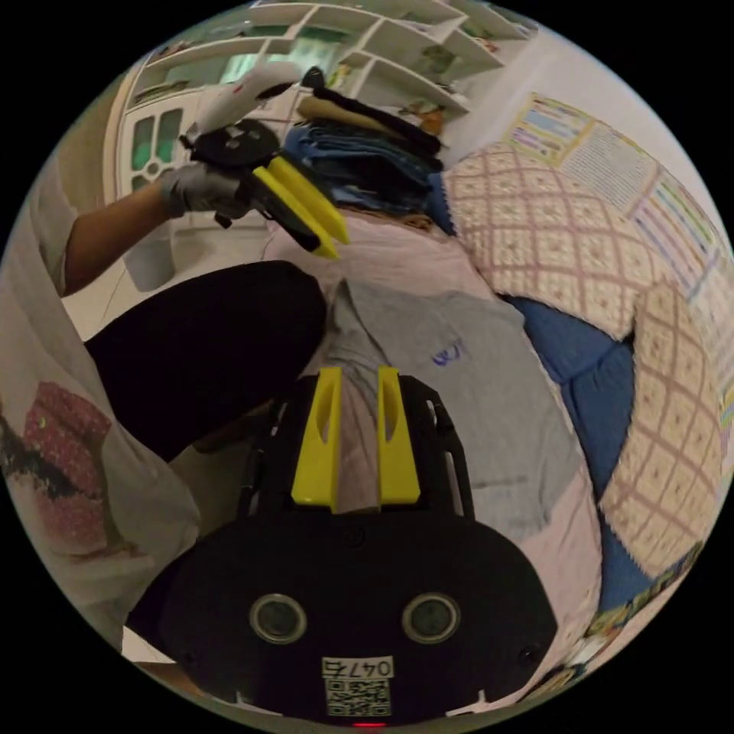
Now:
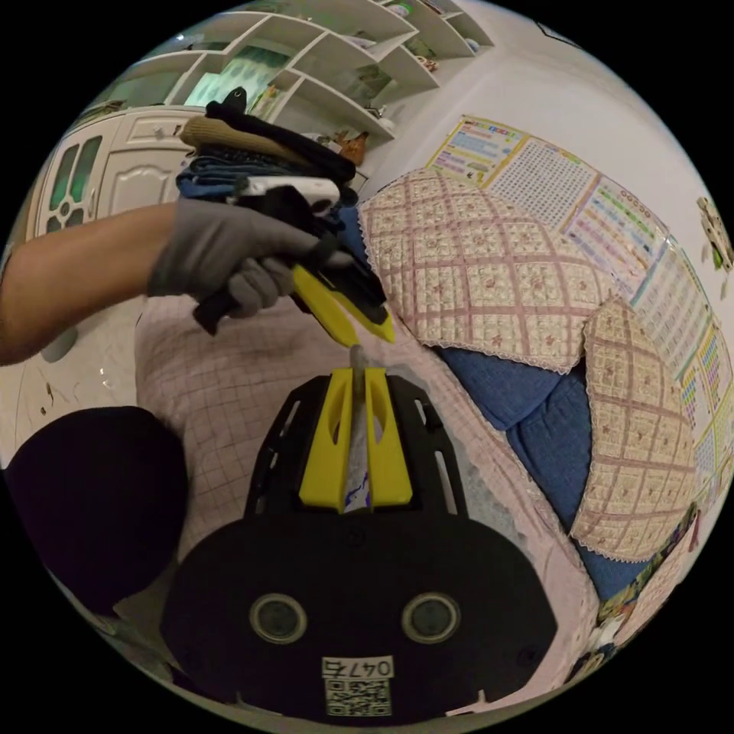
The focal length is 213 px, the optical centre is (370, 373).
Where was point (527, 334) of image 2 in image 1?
[585, 294]
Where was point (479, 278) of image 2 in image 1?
[546, 242]
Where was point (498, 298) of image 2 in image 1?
[562, 260]
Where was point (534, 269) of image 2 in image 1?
[594, 240]
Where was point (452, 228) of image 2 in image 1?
[524, 197]
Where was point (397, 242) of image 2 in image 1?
[477, 206]
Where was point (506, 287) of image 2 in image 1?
[569, 252]
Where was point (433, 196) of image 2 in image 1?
[508, 168]
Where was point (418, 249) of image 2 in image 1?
[495, 213]
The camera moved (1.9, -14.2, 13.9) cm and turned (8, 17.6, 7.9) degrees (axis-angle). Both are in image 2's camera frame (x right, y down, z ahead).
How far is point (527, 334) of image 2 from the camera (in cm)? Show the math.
In image 1: (585, 294)
Lens distortion: too large to triangulate
Depth ≈ 53.0 cm
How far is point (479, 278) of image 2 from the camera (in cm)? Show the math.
In image 1: (546, 242)
Lens distortion: too large to triangulate
Depth ≈ 59.6 cm
